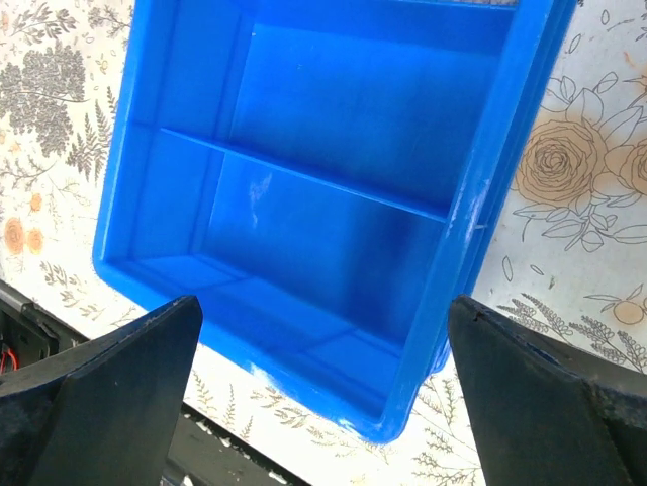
In terms of distance to the camera, between the spot at 249,223 and the spot at 147,83 the larger belongs to the spot at 249,223.
The picture puts the spot at 363,413 at a depth of 17.4 centimetres.
The camera sees the spot at 164,56 at a depth of 23.8 centimetres.
